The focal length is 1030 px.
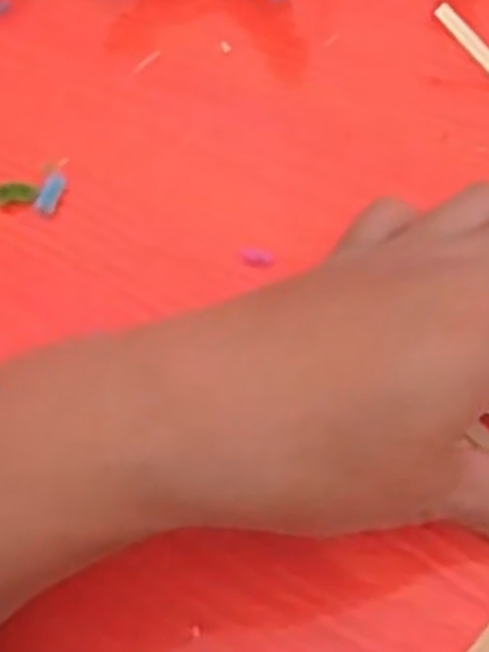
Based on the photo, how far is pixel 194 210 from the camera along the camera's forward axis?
345mm

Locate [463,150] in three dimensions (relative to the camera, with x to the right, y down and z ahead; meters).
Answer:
(0.075, -0.060, 0.349)

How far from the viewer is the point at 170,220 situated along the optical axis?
1.128 ft

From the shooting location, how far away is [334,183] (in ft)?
1.141

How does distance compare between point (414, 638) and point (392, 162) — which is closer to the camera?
point (414, 638)

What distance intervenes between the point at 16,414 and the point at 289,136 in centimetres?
16.7

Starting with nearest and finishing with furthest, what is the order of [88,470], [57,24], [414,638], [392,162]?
[88,470]
[414,638]
[392,162]
[57,24]

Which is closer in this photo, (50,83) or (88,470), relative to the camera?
(88,470)

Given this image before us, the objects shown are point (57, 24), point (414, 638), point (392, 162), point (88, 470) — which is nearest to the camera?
point (88, 470)

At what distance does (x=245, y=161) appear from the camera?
0.354 m

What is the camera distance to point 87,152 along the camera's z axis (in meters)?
0.358

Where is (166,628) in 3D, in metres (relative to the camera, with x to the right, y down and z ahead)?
(-0.020, 0.079, 0.286)

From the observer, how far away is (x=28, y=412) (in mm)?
231

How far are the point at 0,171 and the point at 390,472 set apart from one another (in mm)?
183

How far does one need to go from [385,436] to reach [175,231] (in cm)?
12.9

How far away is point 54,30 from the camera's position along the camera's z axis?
0.386 m

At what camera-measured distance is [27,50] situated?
38.2cm

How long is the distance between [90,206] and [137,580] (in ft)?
0.409

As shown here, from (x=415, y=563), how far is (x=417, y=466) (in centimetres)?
5.2

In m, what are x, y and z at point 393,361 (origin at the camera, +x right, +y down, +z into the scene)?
(0.034, 0.008, 0.237)

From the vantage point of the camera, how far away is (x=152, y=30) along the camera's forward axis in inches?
15.08

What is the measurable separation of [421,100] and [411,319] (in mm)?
143

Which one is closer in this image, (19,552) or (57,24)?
(19,552)
